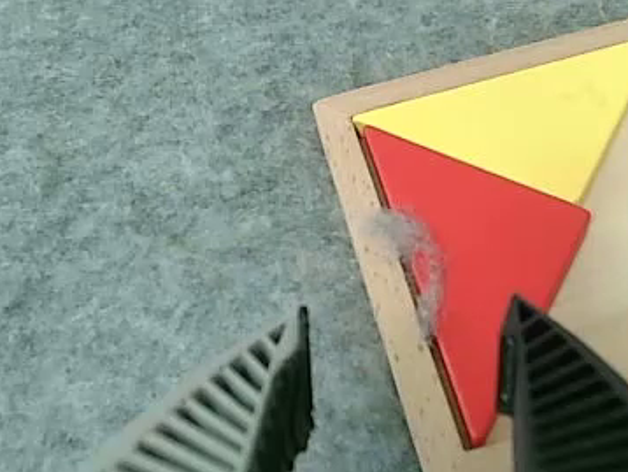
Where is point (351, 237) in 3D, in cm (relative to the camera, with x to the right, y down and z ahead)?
(1.0, 0.0, 21.7)

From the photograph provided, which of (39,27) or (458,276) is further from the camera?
(39,27)

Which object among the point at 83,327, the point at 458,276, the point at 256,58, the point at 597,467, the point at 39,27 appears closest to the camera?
the point at 597,467

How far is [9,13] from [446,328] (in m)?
0.20

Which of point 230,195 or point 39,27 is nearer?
point 230,195

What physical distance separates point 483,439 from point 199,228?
99 millimetres

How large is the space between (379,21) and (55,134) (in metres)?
0.11

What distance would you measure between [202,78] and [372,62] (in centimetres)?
5.5

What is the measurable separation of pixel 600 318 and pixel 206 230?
4.31 inches

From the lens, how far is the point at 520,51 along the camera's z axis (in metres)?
0.23

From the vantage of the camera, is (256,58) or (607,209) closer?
(607,209)

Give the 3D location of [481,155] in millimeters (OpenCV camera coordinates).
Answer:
(46, -22, 214)

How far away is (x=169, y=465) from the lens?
9.6cm

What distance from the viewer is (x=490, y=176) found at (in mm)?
209

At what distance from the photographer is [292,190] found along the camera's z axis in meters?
0.23

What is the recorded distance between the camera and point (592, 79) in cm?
22.2

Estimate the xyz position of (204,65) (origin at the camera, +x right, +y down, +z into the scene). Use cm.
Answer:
(-3.6, -5.6, 26.3)

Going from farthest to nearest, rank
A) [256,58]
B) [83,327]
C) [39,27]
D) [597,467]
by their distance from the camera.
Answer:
[39,27] → [256,58] → [83,327] → [597,467]

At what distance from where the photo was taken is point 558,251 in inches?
7.66

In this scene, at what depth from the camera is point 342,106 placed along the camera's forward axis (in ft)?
0.76

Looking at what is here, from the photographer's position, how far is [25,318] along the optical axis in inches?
8.76

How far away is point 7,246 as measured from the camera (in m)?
0.24

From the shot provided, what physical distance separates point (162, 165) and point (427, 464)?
0.395ft
